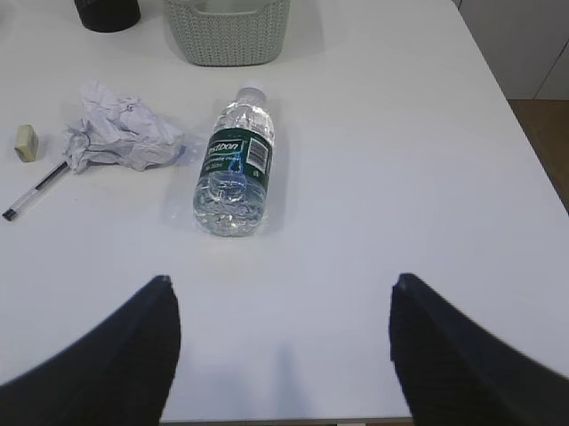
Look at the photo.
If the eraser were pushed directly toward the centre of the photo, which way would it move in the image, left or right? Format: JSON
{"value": "right"}

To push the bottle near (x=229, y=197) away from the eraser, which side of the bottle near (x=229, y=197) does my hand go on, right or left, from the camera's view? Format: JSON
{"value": "left"}

